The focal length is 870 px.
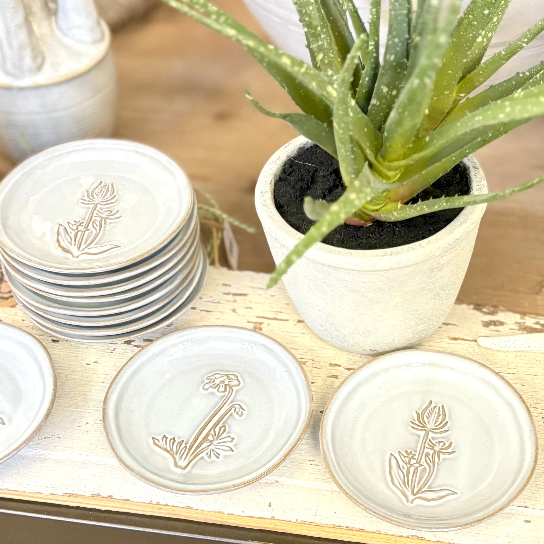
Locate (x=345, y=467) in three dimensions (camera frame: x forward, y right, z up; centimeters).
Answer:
(51, 4, -12)

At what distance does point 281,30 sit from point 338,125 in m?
0.26

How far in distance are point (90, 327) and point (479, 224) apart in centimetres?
28

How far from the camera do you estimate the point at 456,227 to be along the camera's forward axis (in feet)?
1.64

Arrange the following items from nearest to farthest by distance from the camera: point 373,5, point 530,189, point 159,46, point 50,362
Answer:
1. point 373,5
2. point 50,362
3. point 530,189
4. point 159,46

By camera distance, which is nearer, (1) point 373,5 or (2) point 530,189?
(1) point 373,5

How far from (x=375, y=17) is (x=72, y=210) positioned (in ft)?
0.83

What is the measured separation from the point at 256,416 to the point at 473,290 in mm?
200

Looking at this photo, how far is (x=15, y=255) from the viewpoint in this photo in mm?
564

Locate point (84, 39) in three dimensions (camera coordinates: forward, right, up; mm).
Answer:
(693, -142, 176)

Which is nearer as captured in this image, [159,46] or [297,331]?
[297,331]

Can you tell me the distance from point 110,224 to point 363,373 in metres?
0.20

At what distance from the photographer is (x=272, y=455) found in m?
0.52

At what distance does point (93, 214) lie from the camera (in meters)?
0.61

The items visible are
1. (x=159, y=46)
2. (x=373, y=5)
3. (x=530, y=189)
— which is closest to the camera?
(x=373, y=5)

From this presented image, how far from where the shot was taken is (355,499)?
0.48 m

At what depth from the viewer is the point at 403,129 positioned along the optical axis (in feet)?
1.45

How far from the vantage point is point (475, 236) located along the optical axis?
57cm

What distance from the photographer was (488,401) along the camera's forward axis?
1.74ft

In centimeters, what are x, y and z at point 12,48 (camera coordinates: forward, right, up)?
(66, -19, 16)

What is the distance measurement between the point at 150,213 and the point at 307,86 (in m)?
0.19

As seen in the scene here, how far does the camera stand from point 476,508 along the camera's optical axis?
0.48 meters

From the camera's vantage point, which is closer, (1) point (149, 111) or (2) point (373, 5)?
(2) point (373, 5)
